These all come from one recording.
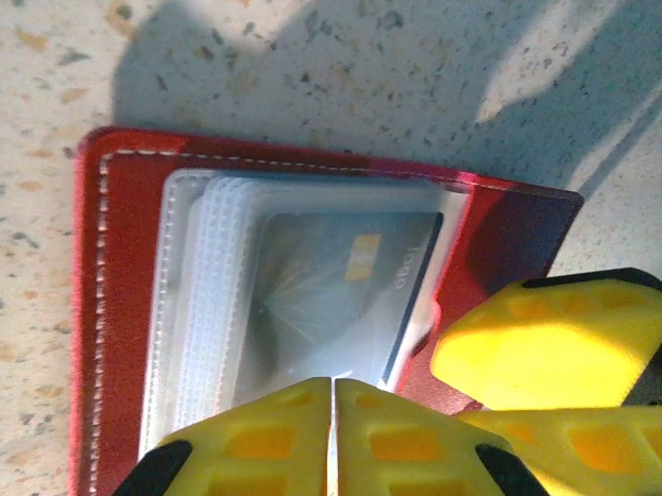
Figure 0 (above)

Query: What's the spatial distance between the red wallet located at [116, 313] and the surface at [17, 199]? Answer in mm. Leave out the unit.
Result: 23
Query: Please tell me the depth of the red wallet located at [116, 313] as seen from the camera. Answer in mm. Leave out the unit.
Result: 69
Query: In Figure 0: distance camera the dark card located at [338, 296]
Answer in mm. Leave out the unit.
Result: 92
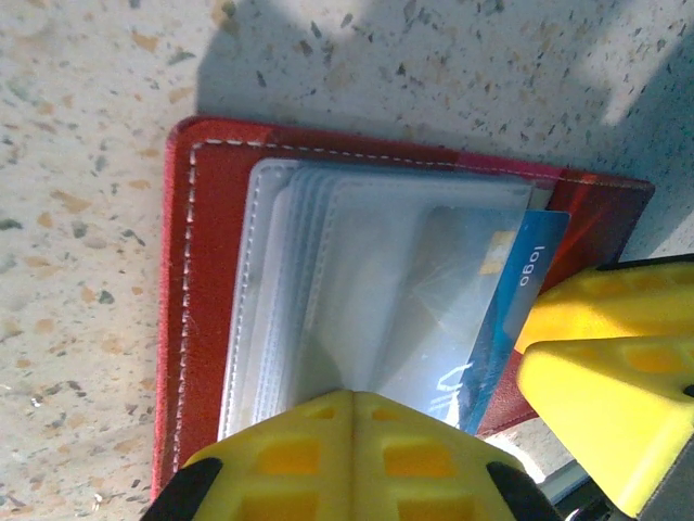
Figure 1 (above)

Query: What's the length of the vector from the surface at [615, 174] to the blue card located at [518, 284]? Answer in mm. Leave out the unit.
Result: 63
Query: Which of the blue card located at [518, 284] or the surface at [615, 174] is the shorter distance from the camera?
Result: blue card located at [518, 284]
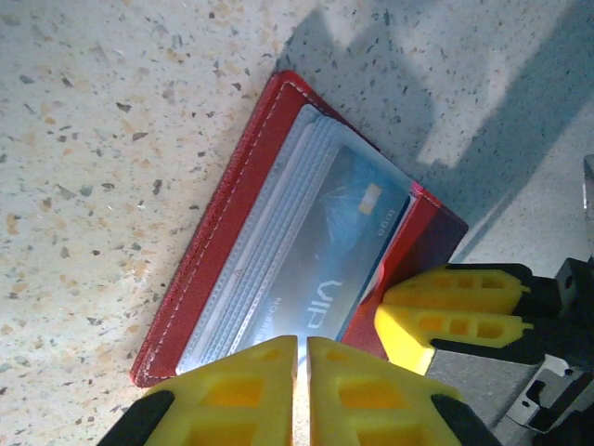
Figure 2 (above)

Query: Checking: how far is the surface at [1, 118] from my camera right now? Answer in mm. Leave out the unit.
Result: 73
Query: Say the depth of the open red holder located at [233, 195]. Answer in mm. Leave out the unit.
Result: 108
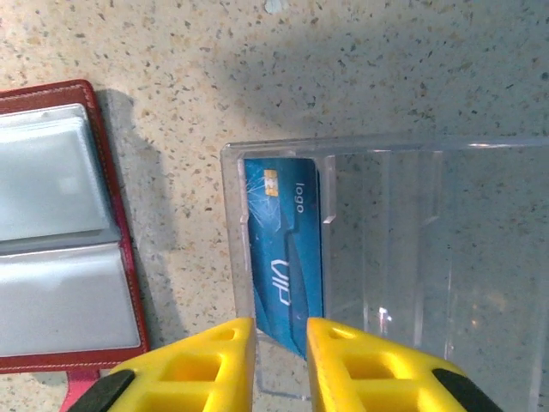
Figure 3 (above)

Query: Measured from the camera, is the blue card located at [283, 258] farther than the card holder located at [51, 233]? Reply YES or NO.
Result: NO
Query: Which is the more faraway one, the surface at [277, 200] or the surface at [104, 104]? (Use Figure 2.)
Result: surface at [277, 200]
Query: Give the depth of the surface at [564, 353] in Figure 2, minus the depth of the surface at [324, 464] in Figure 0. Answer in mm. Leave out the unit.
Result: 68
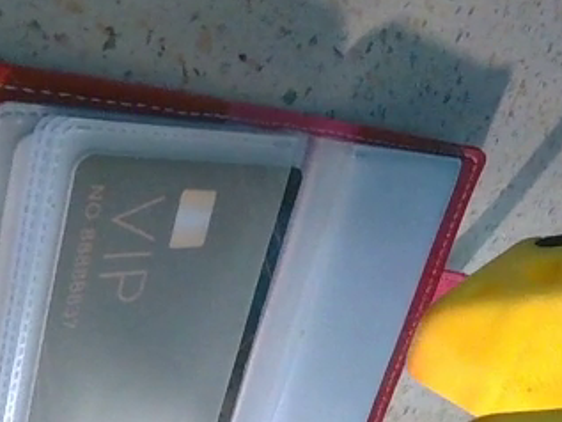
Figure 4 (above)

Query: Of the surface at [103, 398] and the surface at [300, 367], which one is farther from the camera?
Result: surface at [300, 367]
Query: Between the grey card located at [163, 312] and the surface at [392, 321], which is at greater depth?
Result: surface at [392, 321]
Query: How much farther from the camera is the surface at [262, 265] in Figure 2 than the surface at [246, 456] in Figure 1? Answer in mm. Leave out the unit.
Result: 53
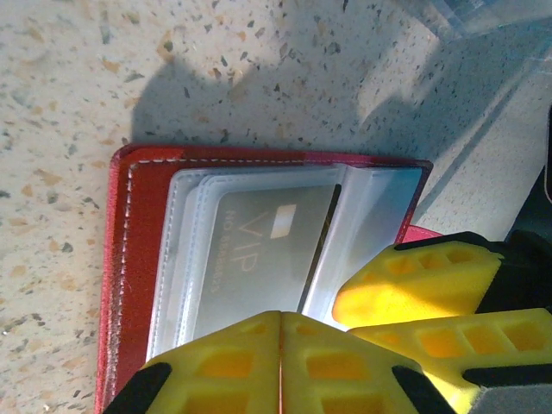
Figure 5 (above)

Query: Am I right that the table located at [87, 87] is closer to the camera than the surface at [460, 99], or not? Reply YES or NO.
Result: YES
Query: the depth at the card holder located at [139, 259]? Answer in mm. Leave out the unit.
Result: 77
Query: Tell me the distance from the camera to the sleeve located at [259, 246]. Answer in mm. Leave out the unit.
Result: 100
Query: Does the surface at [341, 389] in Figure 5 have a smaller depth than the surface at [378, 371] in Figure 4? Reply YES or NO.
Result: YES
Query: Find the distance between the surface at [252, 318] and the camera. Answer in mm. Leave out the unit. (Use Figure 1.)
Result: 75
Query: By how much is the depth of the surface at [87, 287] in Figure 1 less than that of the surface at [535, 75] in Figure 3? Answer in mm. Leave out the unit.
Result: 81
